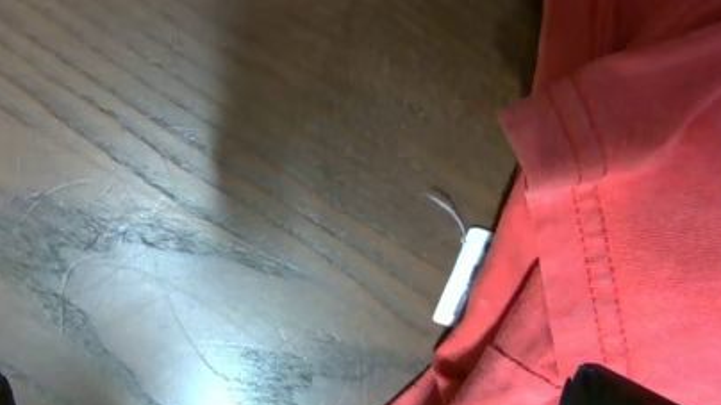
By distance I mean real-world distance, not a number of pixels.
The estimated distance from the point at (527, 300) to the point at (122, 40) is 13.9 cm.
In this image, the depth of the point at (122, 40) is roughly 15.5 cm.
The picture puts the point at (691, 27) at a depth of 15.2 cm.
Depth comparison of the point at (113, 386) and the point at (125, 34): the farther is the point at (113, 386).
The point at (691, 27) and the point at (413, 341) sit about 11.3 cm from each other.
